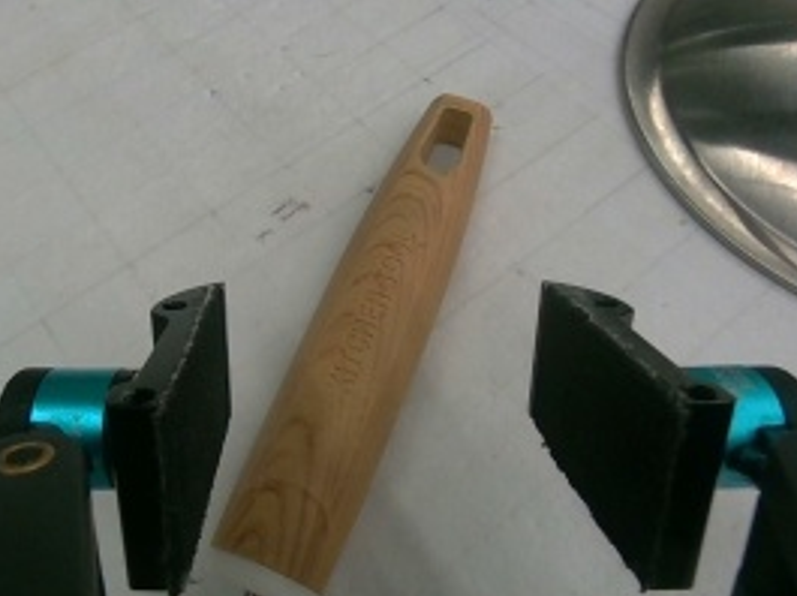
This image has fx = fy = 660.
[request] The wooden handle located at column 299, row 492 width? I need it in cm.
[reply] Approximately 2.3 centimetres.
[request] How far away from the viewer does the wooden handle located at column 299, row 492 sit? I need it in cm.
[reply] Approximately 11.3 centimetres.
